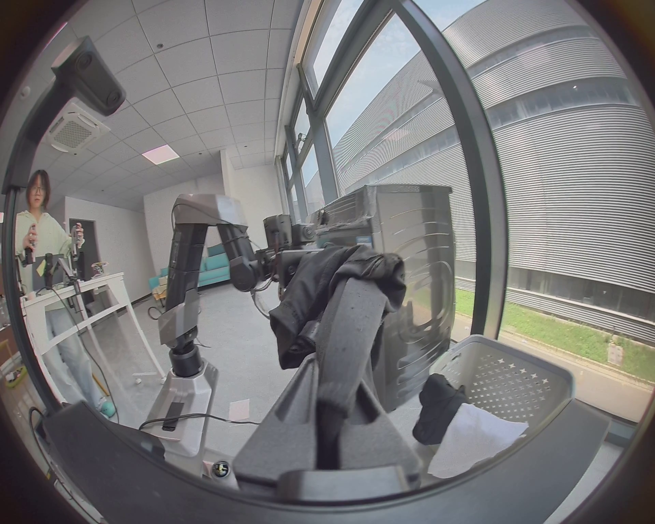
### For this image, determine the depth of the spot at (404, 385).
approximately 60cm

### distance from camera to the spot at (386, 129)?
approximately 98cm

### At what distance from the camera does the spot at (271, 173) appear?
approximately 487cm

